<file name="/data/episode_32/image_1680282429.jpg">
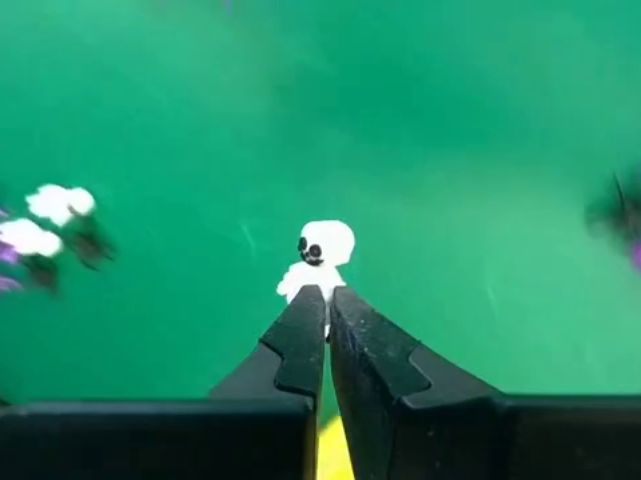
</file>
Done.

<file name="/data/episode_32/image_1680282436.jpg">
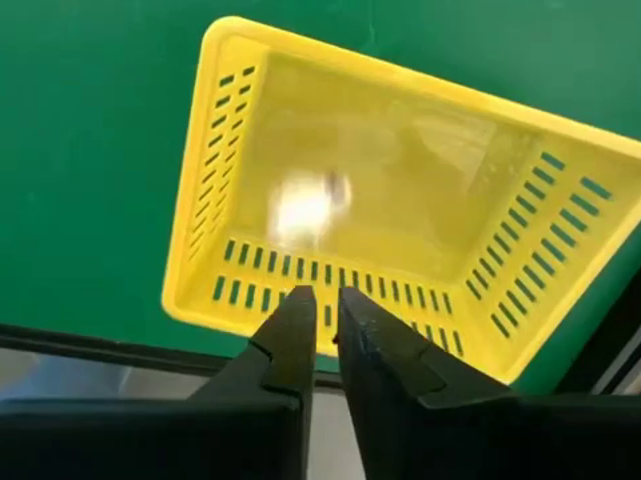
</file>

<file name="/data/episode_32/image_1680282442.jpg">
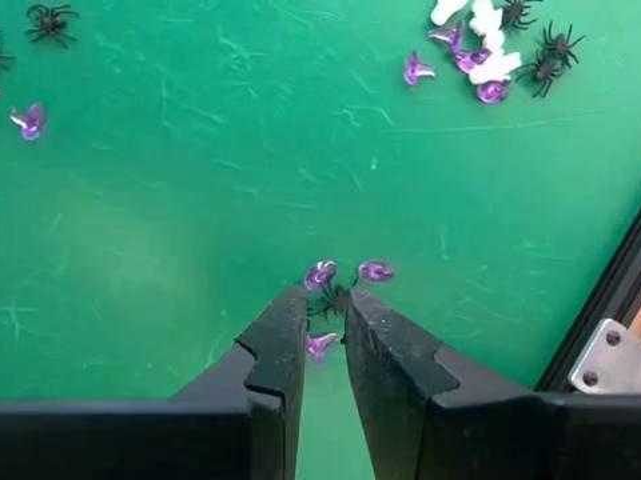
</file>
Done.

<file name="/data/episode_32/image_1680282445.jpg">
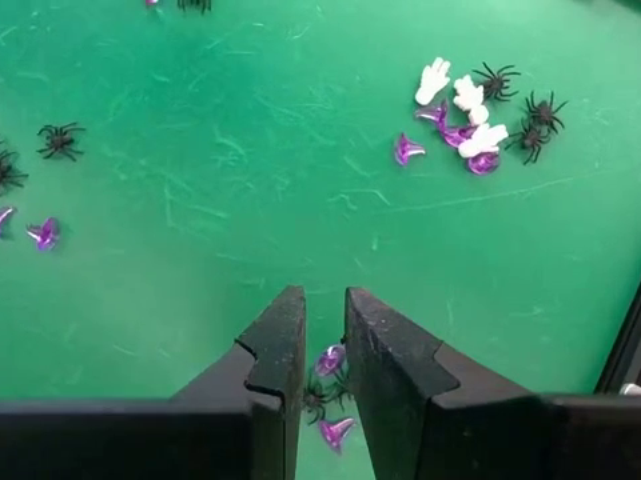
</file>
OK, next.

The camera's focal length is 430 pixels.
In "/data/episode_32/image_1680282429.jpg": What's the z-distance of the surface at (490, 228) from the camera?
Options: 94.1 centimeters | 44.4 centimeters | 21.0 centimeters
21.0 centimeters
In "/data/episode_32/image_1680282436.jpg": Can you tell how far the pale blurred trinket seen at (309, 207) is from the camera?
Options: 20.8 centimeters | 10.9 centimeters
20.8 centimeters
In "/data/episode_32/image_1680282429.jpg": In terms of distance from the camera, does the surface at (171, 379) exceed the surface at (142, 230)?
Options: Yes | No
Yes
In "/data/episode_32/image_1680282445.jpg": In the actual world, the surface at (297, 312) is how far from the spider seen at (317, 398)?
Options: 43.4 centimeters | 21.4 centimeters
21.4 centimeters
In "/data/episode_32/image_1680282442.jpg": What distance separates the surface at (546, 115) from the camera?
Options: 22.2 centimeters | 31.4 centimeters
31.4 centimeters
